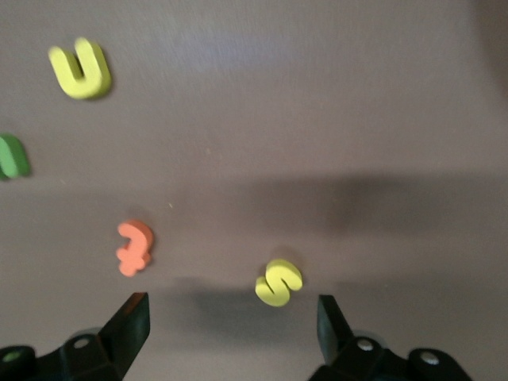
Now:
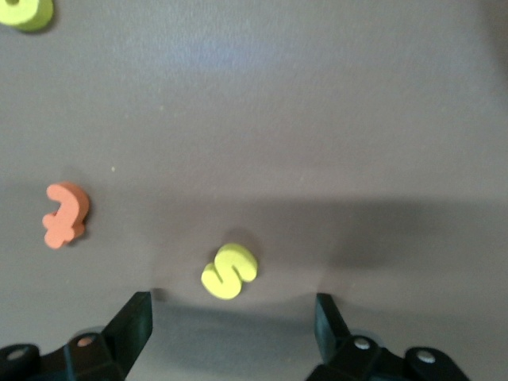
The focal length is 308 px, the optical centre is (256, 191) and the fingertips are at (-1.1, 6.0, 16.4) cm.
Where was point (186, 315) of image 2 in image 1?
[244, 321]
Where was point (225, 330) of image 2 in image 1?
[278, 332]
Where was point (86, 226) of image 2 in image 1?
[152, 255]
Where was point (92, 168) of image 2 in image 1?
[153, 206]
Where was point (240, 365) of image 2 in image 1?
[291, 358]
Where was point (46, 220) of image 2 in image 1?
[119, 253]
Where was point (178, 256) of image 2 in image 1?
[233, 273]
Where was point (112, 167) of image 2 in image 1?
[169, 204]
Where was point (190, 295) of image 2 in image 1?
[247, 305]
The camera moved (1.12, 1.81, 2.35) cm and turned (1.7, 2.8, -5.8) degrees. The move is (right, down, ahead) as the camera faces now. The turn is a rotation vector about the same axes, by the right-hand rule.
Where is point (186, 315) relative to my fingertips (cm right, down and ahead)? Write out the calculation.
Same point in image 1: (244, 321)
Lens distortion: small
With the camera's turn undone = (244, 321) rotated by (-1.7, -2.8, 5.8) degrees = (215, 330)
Shift in x = 215 - 186 = 29 px
Pixels from centre = 215 - 256 = -41 px
Depth = (focal length * move right - pixels from centre * move ahead) / shift = (308 * 1.12 - (-41) * 2.35) / 29 = (344.96 - (-96.35)) / 29 = 441.31 / 29 = 15.2 cm
Right of the camera = (x - centre x) * depth / focal length = (186 - 256) * 15.2 / 308 = -3.5 cm
Down from the camera = (y - centre y) * depth / focal length = (315 - 191) * 15.2 / 308 = 6.1 cm
From the fingertips = (right, down, depth) - fingertips = (-3.5, 6.1, 15.2) - (-1.1, 6.0, 16.4) = (-2.4, 0.1, -1.2) cm
Would the fingertips close on that exact spot? maybe
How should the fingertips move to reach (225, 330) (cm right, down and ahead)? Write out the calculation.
Same point in image 1: (278, 332)
Lens distortion: small
With the camera's turn undone = (278, 332) rotated by (-1.7, -2.8, 5.8) degrees = (248, 344)
Shift in x = 248 - 225 = 23 px
Pixels from centre = 248 - 256 = -8 px
Depth = (focal length * move right - pixels from centre * move ahead) / shift = (308 * 1.12 - (-8) * 2.35) / 23 = (344.96 - (-18.8)) / 23 = 363.76 / 23 = 15.8 cm
Right of the camera = (x - centre x) * depth / focal length = (225 - 256) * 15.8 / 308 = -1.6 cm
Down from the camera = (y - centre y) * depth / focal length = (330 - 191) * 15.8 / 308 = 7.1 cm
From the fingertips = (right, down, depth) - fingertips = (-1.6, 7.1, 15.8) - (-1.1, 6.0, 16.4) = (-0.5, 1.1, -0.6) cm
Would the fingertips close on that exact spot? maybe
